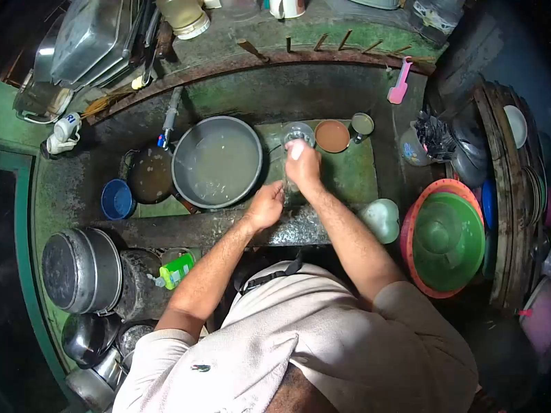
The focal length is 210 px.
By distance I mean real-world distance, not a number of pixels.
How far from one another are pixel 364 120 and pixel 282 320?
2.787ft

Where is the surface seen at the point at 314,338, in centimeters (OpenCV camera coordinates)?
(4.7, 14.8, 20.4)

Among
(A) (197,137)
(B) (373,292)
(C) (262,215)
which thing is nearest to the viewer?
(B) (373,292)

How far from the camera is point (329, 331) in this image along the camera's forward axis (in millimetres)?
207

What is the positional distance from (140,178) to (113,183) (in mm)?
239

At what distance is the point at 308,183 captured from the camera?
43.9 cm

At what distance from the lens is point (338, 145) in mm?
820

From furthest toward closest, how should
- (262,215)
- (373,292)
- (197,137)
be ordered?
(197,137)
(262,215)
(373,292)

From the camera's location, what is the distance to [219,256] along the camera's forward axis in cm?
38.5

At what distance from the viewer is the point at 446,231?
0.529m

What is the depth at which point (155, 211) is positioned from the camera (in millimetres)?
1004

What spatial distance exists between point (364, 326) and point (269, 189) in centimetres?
32.0

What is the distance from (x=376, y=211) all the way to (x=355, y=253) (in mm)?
352

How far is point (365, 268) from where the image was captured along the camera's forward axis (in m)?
0.349

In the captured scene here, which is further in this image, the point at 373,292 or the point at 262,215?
the point at 262,215

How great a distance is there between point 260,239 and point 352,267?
39.8cm

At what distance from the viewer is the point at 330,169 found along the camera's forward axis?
0.920 meters

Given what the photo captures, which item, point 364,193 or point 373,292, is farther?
point 364,193

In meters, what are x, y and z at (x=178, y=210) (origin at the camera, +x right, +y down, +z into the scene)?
(-0.483, 0.015, 0.984)

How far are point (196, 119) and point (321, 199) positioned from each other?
2.213 feet

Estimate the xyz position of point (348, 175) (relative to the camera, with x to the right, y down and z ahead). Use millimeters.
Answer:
(331, -142, 910)

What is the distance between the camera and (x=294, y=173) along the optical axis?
44.7cm
